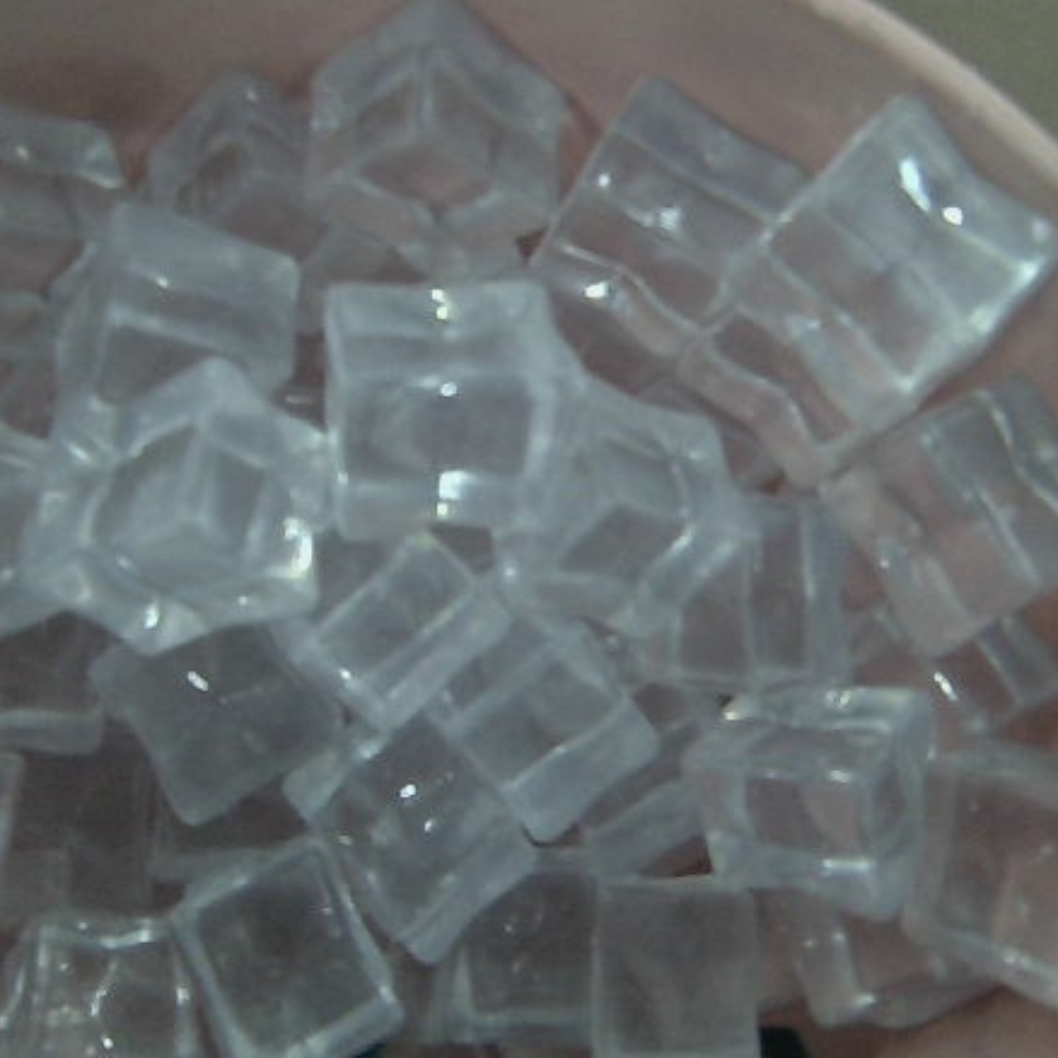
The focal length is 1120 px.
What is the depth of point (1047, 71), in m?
0.224
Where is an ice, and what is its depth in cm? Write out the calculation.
Pixel: (974, 508)
Endpoints: (924, 413), (1030, 600)
Span in pixels = sqrt((1030 - 924)**2 + (600 - 413)**2) = 215 px
Real span ~ 2.8 cm
Distance from the camera = focal length * real span / span in pixels = 1120 * 2.8 / 215 = 14.6 cm
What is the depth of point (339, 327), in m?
0.145
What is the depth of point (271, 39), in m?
0.148
